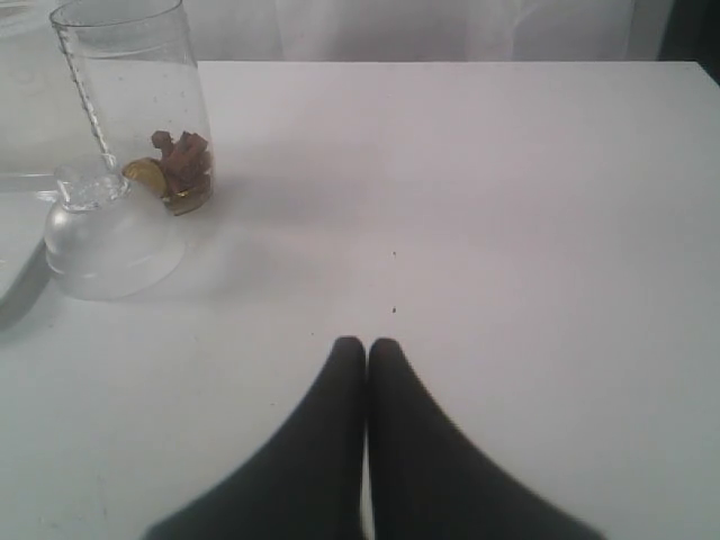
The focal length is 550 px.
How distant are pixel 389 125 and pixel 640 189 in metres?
0.248

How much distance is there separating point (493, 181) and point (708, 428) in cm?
25.6

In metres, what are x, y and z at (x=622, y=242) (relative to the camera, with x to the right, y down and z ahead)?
(0.190, -0.002, 0.401)

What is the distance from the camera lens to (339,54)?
77.4cm

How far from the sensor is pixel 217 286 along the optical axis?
384mm

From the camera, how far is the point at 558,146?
1.720ft

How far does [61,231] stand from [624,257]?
381mm

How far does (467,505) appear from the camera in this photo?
0.205 ft

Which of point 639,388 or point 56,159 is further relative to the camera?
point 56,159

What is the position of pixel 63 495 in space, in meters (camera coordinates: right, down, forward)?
(-0.140, 0.119, 0.266)

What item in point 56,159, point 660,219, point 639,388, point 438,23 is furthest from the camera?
point 438,23

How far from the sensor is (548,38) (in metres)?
0.732

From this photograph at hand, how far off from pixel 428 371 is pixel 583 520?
0.340 ft

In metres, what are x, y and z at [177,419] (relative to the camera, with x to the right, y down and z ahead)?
(-0.096, 0.092, 0.297)

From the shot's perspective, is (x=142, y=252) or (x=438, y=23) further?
(x=438, y=23)

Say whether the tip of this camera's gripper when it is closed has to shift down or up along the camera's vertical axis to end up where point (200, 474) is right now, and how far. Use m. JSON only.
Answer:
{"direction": "down", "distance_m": 0.077}

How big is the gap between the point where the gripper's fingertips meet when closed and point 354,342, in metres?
0.210

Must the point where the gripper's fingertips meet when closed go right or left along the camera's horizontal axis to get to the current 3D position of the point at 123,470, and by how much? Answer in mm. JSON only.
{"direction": "left", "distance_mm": 117}

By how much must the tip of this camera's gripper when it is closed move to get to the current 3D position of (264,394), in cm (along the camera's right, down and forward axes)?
(-5.3, 4.9, 18.7)

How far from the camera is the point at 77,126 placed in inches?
20.89

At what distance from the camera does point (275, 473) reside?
69mm

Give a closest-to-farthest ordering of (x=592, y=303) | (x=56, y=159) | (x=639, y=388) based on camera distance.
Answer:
(x=639, y=388), (x=592, y=303), (x=56, y=159)

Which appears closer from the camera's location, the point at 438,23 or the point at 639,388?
the point at 639,388

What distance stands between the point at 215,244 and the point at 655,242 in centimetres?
32.2

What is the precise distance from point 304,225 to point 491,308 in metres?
0.163

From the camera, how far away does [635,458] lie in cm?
26.6

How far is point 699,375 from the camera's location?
0.995 ft
